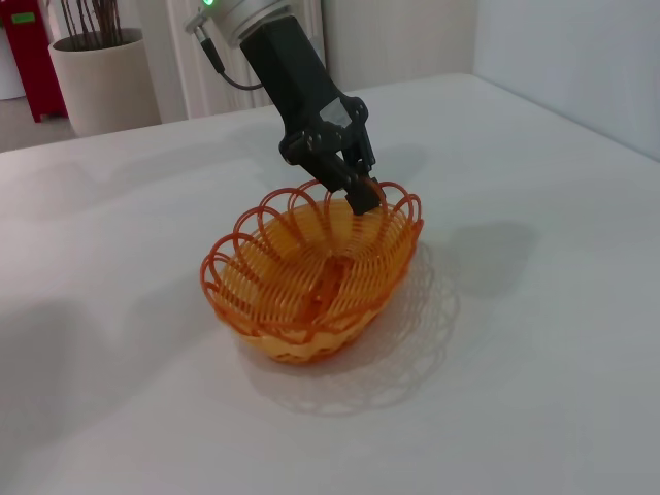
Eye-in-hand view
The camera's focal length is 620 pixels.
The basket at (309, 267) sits 0.42m from the camera.
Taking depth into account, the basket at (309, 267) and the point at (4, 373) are 0.19m apart.
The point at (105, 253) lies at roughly 0.48m from the camera.
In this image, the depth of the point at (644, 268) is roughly 0.41m.
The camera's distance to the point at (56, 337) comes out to 0.39m.
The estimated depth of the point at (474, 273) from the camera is 0.42m.
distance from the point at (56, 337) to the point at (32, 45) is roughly 2.35m
